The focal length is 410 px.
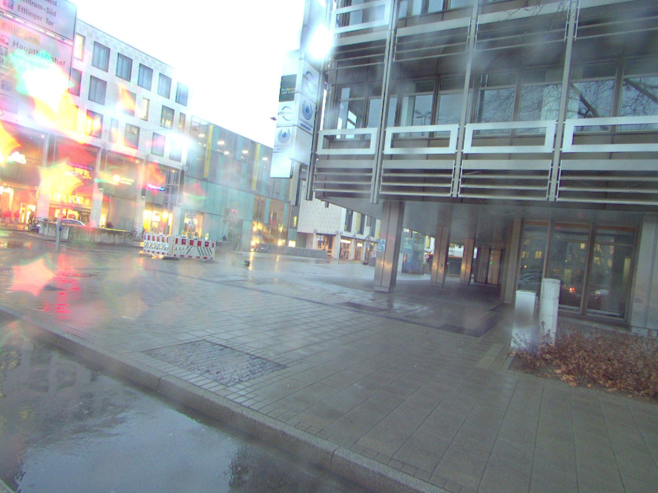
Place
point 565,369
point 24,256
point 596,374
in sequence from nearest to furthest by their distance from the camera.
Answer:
point 596,374 → point 565,369 → point 24,256

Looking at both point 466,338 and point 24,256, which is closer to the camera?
point 466,338

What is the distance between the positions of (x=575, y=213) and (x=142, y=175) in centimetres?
4845

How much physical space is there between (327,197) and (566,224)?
8.39 meters

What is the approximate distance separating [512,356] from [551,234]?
898 centimetres

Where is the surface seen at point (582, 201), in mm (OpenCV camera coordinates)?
(6320, -1082, 10029)

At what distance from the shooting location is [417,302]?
12668 mm

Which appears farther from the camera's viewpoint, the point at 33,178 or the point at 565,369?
the point at 33,178

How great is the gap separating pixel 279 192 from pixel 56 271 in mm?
65122

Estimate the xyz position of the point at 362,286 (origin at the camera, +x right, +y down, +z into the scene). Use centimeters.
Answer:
(130, 150, 1579)

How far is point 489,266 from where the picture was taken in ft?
111

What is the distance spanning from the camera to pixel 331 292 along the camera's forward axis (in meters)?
12.9

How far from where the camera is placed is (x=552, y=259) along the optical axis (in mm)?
14089

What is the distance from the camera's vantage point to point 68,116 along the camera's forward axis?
10.6m

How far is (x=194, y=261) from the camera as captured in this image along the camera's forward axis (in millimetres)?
20173

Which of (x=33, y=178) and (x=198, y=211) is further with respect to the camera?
(x=33, y=178)

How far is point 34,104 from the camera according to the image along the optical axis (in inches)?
399

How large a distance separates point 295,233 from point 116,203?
3555 cm

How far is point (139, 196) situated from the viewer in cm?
4944

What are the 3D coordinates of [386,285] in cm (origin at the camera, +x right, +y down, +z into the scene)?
(201, 131, 1405)

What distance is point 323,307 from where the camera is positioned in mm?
9487

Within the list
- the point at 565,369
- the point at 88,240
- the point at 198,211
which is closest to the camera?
the point at 565,369

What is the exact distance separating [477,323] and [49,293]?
30.0 feet
